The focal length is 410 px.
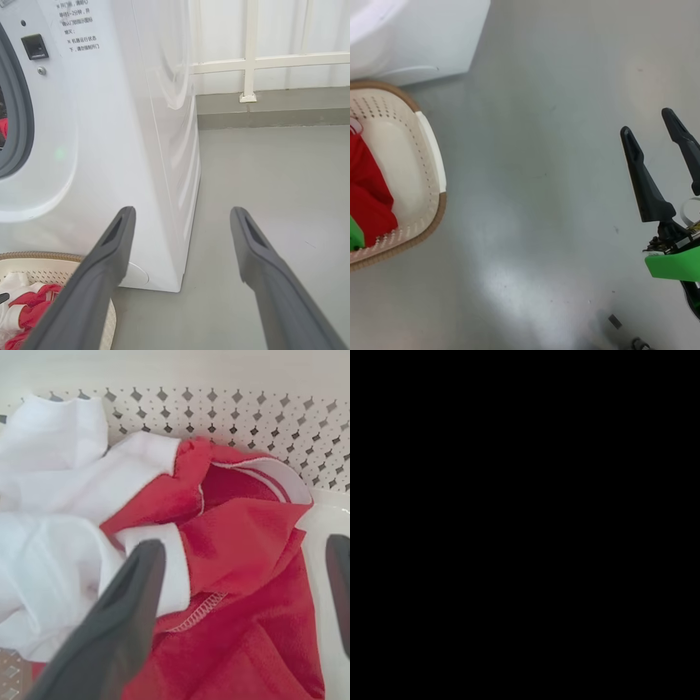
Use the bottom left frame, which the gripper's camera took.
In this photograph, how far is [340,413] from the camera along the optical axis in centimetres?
18.4

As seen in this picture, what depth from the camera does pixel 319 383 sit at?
0.17 m

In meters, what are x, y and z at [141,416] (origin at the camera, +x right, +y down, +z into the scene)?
(-0.017, -0.055, 0.208)

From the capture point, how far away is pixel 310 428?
201 mm

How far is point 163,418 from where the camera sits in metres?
0.21

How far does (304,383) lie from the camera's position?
173 mm

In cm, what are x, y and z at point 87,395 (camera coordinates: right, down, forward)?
(-4.0, -6.0, 19.3)

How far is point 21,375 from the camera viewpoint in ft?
0.59

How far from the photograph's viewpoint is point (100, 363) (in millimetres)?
177

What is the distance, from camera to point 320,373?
0.17 meters

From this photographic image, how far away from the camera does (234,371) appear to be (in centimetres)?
17.4
